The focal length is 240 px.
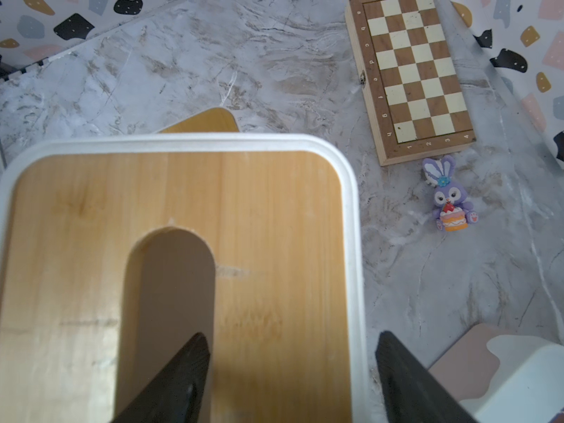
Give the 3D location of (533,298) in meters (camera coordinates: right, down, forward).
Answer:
(0.326, 0.105, 0.290)

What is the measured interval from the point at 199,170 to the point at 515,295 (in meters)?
0.408

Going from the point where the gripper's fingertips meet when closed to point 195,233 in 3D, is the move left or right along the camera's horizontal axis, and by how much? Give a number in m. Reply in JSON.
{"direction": "left", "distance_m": 0.035}

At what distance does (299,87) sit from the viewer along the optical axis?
0.355m

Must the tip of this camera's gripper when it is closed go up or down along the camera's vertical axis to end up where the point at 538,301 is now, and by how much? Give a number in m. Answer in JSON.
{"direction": "down", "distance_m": 0.058}

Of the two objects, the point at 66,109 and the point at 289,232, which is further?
the point at 66,109

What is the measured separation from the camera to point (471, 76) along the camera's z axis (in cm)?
34.1

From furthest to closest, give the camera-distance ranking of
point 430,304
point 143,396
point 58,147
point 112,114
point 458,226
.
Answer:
point 112,114
point 430,304
point 458,226
point 58,147
point 143,396

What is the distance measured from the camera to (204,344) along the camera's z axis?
0.315 ft

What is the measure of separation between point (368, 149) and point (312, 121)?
9.0 centimetres

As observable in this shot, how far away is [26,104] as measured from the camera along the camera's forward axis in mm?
382

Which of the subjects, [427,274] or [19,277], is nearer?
[19,277]

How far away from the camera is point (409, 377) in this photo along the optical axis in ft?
0.227

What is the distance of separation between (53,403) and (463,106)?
0.426m

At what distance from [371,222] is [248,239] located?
0.272m

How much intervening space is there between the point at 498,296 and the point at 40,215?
43.1 cm

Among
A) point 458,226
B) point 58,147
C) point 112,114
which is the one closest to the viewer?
point 58,147

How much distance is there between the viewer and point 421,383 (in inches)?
2.59

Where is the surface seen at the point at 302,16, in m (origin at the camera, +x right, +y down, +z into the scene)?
(0.033, -0.289, 0.374)

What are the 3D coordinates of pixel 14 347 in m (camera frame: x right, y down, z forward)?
(-0.078, 0.037, 0.074)

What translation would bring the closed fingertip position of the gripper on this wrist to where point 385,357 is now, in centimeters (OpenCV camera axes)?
(3.4, 0.1, -0.8)

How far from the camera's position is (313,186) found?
0.272 feet

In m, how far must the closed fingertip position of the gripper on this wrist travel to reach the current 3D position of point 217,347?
0.035

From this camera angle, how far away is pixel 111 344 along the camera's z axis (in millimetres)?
75

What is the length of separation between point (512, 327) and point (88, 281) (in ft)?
1.409

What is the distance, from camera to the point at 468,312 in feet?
0.960

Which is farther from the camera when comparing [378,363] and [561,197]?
[561,197]
